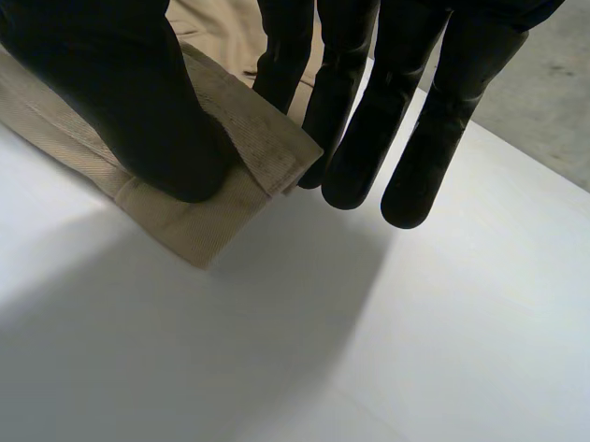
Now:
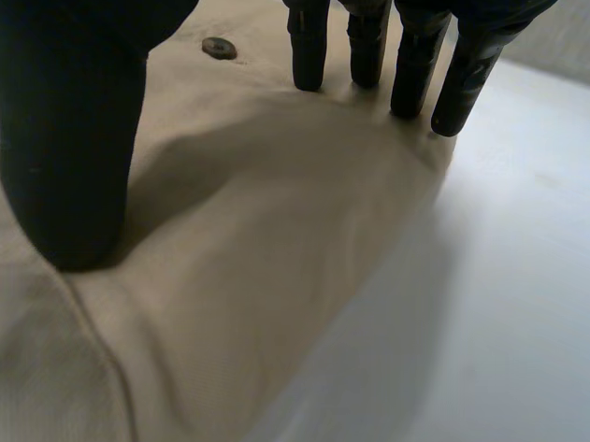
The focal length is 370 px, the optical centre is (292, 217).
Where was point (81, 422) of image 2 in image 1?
out of view
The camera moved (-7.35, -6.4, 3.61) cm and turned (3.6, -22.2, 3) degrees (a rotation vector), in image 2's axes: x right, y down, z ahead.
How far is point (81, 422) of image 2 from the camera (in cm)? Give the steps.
Same point in image 1: out of view, so can't triangulate
Depth ≈ 13.2 cm
